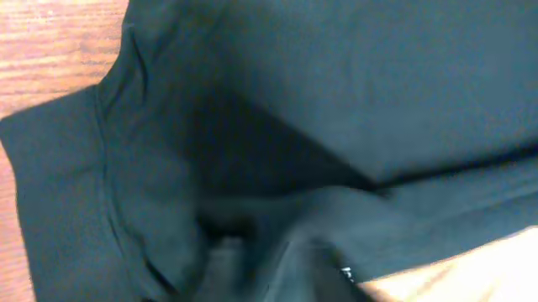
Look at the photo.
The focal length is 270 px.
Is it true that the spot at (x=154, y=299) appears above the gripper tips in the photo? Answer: No.
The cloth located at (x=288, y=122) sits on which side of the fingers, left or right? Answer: Right, judging by the image.
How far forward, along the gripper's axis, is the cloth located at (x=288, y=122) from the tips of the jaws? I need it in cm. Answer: Looks like 14.1 cm.
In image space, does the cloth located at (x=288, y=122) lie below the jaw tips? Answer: No.
